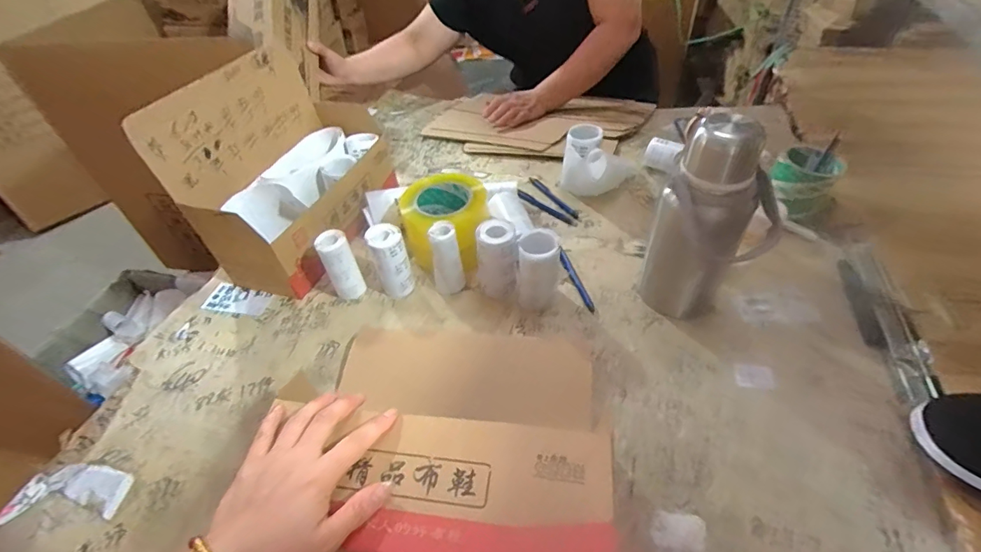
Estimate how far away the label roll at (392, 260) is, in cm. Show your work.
Edges: (378, 223), (403, 297)
True size ≈ 10.7 cm
Size in pixels = sqrt((403 - 378)^2 + (297 - 223)^2) = 78 px
Focal length ≈ 450 px
Distance = focal length * true size / size in pixels = 450 * 10.7 / 78 = 61.7 cm
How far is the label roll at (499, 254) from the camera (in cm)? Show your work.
Edges: (495, 218), (496, 298)
True size ≈ 10.5 cm
Size in pixels = sqrt((496 - 495)^2 + (298 - 218)^2) = 80 px
Distance = focal length * true size / size in pixels = 450 * 10.5 / 80 = 59.1 cm
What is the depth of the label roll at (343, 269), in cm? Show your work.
Edges: (325, 231), (356, 299)
True size ≈ 10.4 cm
Size in pixels = sqrt((356 - 325)^2 + (299 - 231)^2) = 75 px
Distance = focal length * true size / size in pixels = 450 * 10.4 / 75 = 62.4 cm
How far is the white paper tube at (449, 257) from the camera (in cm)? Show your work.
Edges: (437, 221), (453, 294)
True size ≈ 10.0 cm
Size in pixels = sqrt((453 - 437)^2 + (294 - 221)^2) = 75 px
Distance = focal length * true size / size in pixels = 450 * 10.0 / 75 = 60.0 cm
